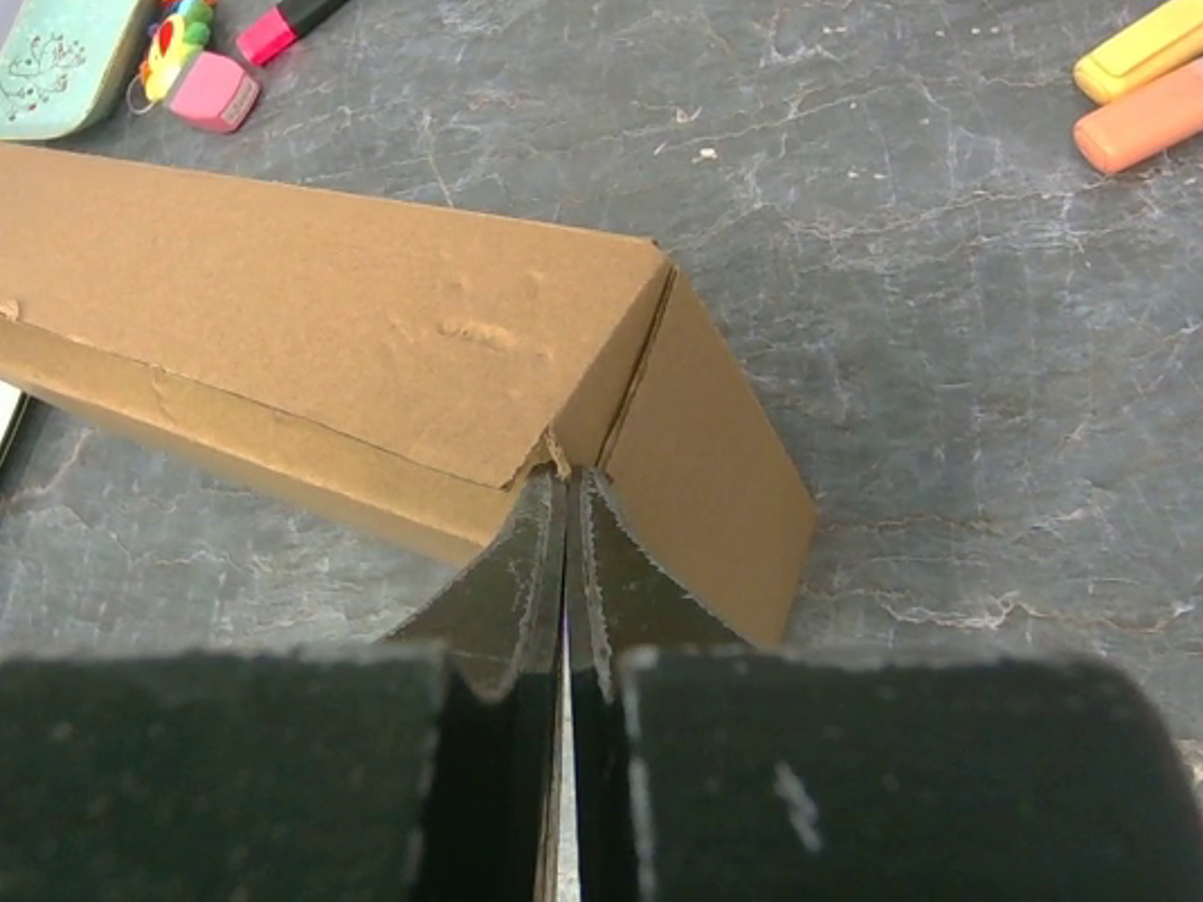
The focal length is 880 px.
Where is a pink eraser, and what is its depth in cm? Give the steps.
Position in the image: (212, 93)
Edges: (198, 126), (231, 60)
Size in the image = √((231 − 198)² + (126 − 60)²) = 74 px
Real size ≈ 4.4 cm
Distance = focal length × real size ÷ size in the image = 880 × 4.4 ÷ 74 = 52.3 cm
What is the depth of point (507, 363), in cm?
15.2
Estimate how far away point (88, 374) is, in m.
0.206
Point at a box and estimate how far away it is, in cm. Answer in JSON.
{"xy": [372, 361], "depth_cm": 16.0}
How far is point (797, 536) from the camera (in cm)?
28.7
